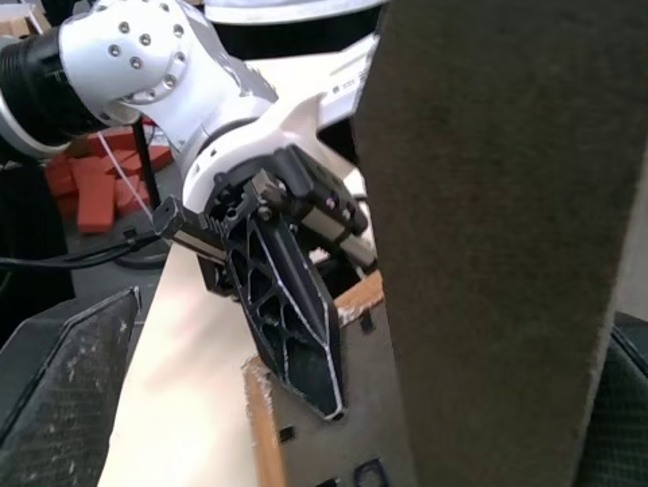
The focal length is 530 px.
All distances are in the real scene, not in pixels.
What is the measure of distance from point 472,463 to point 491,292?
0.04 meters

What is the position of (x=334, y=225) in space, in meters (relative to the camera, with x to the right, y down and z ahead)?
(0.004, -0.006, 0.190)

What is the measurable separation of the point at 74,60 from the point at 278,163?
130 mm

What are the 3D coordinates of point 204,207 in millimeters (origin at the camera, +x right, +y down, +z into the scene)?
(-45, -14, 199)

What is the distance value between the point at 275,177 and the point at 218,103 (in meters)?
0.09

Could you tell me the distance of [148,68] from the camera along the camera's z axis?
0.24 m

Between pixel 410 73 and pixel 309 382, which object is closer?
pixel 410 73

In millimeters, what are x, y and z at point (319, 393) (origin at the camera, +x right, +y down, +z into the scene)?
(-1, 39, 138)

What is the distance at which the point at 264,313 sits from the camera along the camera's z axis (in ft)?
0.52

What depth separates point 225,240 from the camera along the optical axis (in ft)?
0.58

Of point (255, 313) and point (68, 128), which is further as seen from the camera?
point (68, 128)

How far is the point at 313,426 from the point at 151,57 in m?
0.18

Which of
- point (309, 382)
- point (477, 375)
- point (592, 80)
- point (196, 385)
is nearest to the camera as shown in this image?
point (592, 80)

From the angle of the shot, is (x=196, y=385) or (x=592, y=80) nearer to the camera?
(x=592, y=80)

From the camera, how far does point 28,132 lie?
0.27 m

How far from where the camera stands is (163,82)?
0.800 ft

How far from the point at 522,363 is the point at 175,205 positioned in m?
0.13

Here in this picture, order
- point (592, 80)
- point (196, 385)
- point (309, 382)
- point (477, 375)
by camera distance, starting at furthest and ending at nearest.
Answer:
point (196, 385) → point (309, 382) → point (477, 375) → point (592, 80)

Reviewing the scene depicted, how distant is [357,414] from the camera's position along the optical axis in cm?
13.3

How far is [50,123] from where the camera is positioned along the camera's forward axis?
0.863 feet

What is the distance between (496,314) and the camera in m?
0.07

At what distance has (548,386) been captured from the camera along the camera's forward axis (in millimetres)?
71
